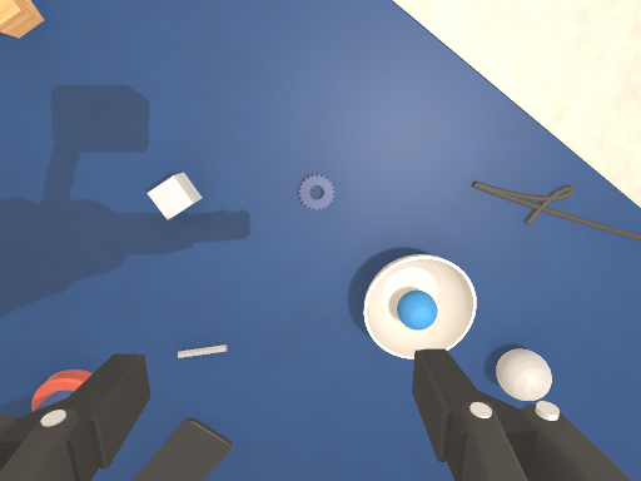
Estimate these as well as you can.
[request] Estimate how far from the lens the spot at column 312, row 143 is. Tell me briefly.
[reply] Estimated at 39.1 centimetres.
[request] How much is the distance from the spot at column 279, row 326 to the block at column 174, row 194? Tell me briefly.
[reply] Around 18.9 centimetres.
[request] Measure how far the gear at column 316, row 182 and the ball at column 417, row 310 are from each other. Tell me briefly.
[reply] Roughly 16.9 centimetres.
